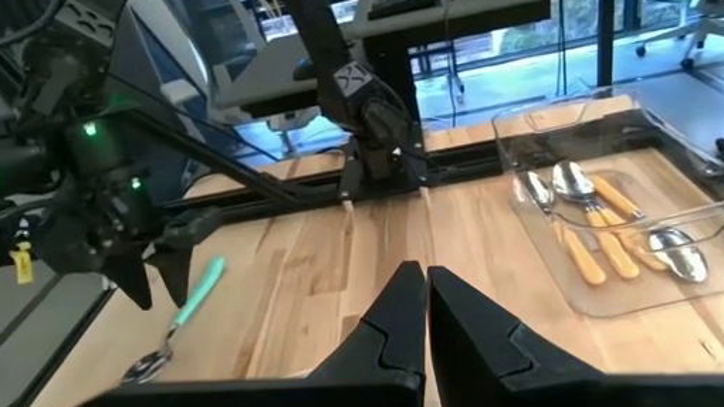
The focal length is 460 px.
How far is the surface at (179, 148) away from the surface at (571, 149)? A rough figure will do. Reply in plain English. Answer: They're about 53 cm apart.
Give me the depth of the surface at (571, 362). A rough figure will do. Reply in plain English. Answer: That's 6 cm.
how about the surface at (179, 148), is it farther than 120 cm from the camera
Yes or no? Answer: No.
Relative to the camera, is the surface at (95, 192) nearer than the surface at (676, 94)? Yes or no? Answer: Yes.
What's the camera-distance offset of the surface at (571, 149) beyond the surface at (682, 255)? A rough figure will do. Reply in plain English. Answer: 21 cm farther.
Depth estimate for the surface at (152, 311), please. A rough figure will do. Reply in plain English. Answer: I'd estimate 56 cm.
